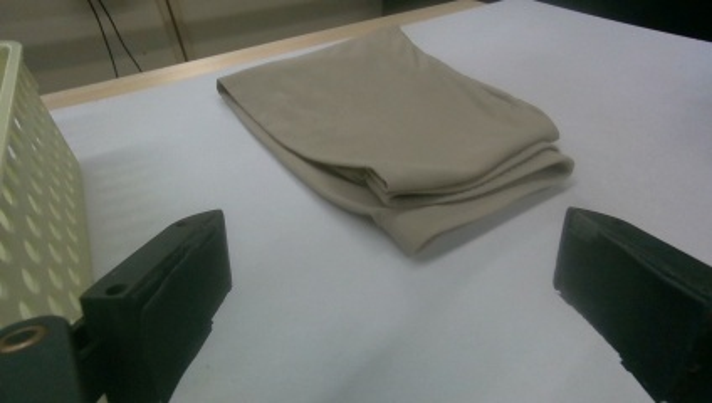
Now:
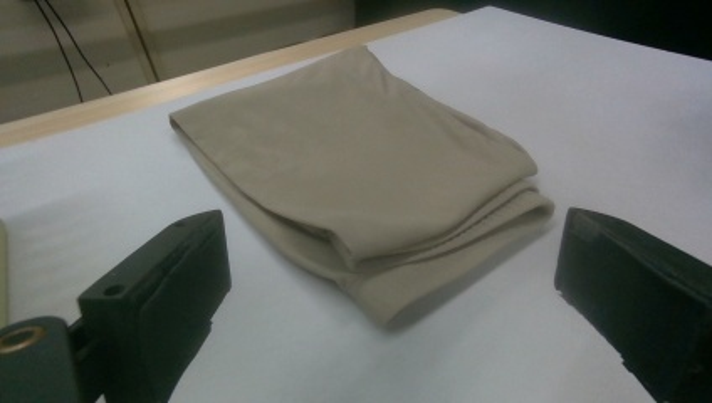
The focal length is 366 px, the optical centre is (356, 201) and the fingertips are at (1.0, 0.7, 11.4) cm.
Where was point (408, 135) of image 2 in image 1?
[438, 102]
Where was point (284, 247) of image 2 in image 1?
[323, 190]
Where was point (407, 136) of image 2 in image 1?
[436, 103]
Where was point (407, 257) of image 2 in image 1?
[435, 199]
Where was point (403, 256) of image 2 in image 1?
[432, 197]
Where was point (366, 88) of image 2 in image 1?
[399, 61]
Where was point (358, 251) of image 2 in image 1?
[393, 185]
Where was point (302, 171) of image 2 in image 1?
[339, 130]
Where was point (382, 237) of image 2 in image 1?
[414, 177]
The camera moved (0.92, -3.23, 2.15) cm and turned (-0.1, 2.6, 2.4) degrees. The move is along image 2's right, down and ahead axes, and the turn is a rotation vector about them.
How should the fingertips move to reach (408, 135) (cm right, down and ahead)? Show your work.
Same point in image 1: (438, 102)
Lens distortion: small
Without the rotation = (438, 102) rotated by (0.1, -2.6, -2.4) degrees = (417, 99)
Shift in y = 99 - 135 = -36 px
Pixels from centre = 99 - 201 = -102 px
Depth = (focal length · move down - pixels from centre · move ahead) / shift = (366 · (-3.23) - (-102) · 2.15) / (-36) = (-1182.18 - (-219.3)) / (-36) = -962.88 / (-36) = 26.7 cm
Right of the camera = (x - centre x) · depth / focal length = (408 - 356) · 26.7 / 366 = 3.8 cm
Down from the camera = (y - centre y) · depth / focal length = (135 - 201) · 26.7 / 366 = -4.8 cm
From the fingertips = (right, down, depth) - fingertips = (3.8, -4.8, 26.7) - (1.0, 0.7, 11.4) = (2.8, -5.5, 15.3) cm
If I closed now, would that point be between the fingertips? no
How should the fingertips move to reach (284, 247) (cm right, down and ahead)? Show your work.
Same point in image 1: (323, 190)
Lens distortion: small
Without the rotation = (323, 190) rotated by (0.1, -2.6, -2.4) degrees = (306, 191)
Shift in y = 191 - 247 = -56 px
Pixels from centre = 191 - 201 = -10 px
Depth = (focal length · move down - pixels from centre · move ahead) / shift = (366 · (-3.23) - (-10) · 2.15) / (-56) = (-1182.18 - (-21.5)) / (-56) = -1160.68 / (-56) = 20.7 cm
Right of the camera = (x - centre x) · depth / focal length = (284 - 356) · 20.7 / 366 = -4.1 cm
Down from the camera = (y - centre y) · depth / focal length = (247 - 201) · 20.7 / 366 = 2.6 cm
From the fingertips = (right, down, depth) - fingertips = (-4.1, 2.6, 20.7) - (1.0, 0.7, 11.4) = (-5.1, 1.9, 9.3) cm
If I closed now, would that point be between the fingertips? no
